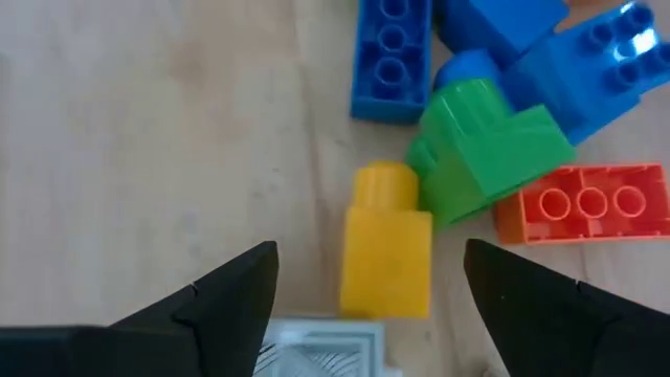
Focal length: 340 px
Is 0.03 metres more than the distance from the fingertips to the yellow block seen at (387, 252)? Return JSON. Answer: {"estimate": true}
